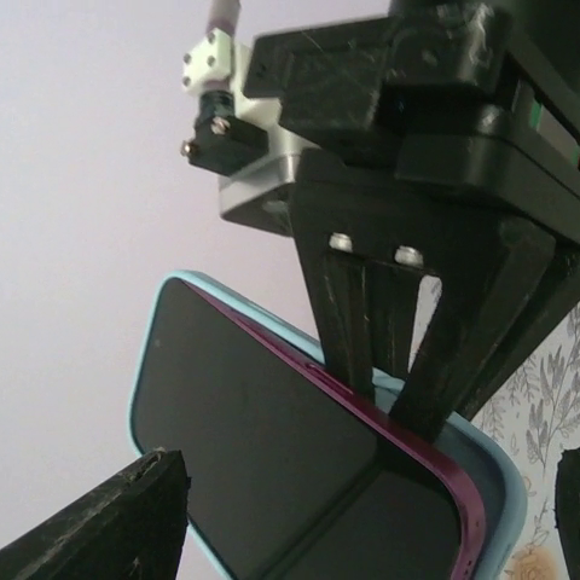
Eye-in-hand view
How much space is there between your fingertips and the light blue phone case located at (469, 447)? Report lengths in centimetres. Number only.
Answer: 3.5
